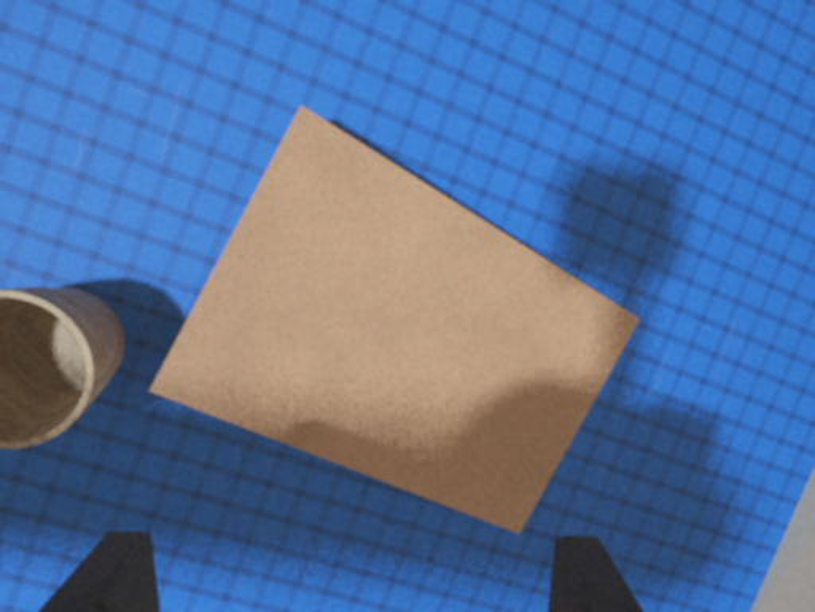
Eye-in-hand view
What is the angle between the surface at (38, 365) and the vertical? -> 90°.
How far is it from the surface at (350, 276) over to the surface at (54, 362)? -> 11.3 cm.
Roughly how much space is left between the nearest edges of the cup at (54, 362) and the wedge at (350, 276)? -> 1.4 cm.
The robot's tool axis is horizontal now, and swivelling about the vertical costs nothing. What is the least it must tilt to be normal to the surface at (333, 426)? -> 80°.
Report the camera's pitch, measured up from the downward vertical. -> 12°.
